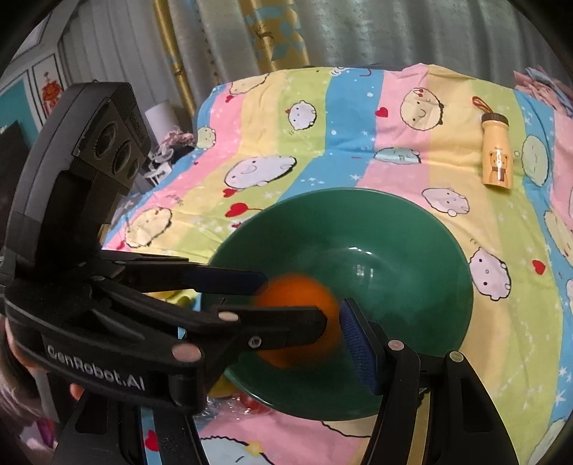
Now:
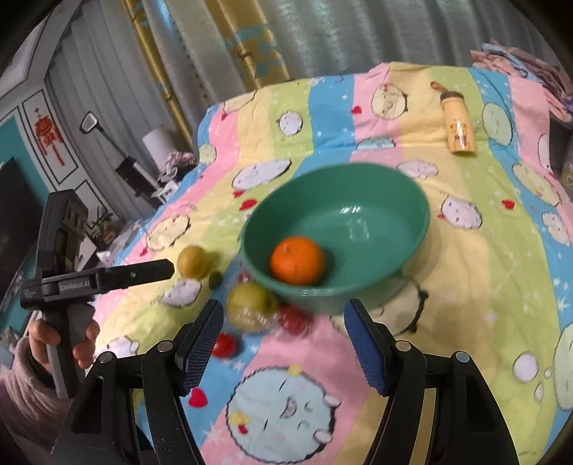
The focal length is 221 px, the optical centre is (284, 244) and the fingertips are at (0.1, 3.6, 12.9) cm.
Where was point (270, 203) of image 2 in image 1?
[265, 220]
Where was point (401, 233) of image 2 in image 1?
[419, 294]
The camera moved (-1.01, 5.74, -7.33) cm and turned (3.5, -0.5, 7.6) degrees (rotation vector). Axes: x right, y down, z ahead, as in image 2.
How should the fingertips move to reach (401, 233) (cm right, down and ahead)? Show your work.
Same point in image 1: (419, 294)
Lens distortion: too large to triangulate
Estimated depth ≈ 25.0 cm
Right of the camera ≈ 14.7 cm
Down from the camera ≈ -1.4 cm
Offset = (right, down, depth) - fingertips = (14.7, -1.4, 25.0) - (0.1, 3.6, 12.9) = (14.6, -5.0, 12.1) cm
Is that point where the fingertips would close? no
